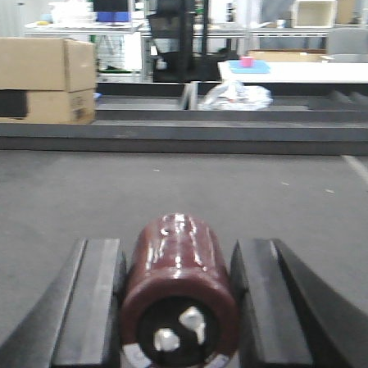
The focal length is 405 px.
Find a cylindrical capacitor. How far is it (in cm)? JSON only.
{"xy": [178, 290], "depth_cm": 9.1}
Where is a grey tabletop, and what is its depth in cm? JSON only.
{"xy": [14, 219], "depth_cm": 76.7}
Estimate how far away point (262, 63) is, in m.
2.257
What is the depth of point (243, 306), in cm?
8.9
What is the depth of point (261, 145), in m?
1.018
